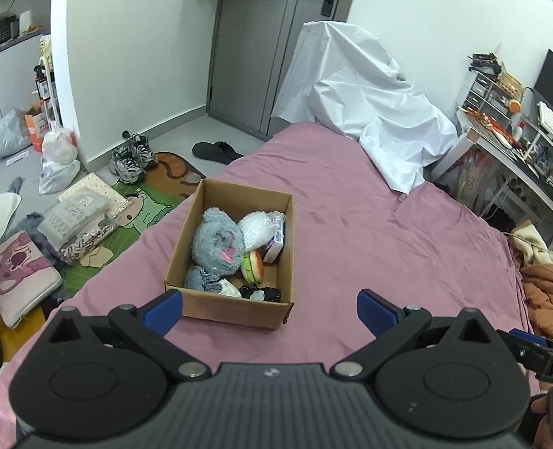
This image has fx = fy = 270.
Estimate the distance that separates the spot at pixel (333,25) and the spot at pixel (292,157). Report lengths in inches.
Straight line: 21.6 in.
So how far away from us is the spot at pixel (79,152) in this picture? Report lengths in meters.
Around 1.061 m.
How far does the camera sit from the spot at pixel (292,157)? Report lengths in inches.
It's about 26.5 in away.
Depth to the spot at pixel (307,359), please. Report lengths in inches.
The depth is 13.7 in.
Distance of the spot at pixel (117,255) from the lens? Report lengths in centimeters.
87.2 cm, roughly.
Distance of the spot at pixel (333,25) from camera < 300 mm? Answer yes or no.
no
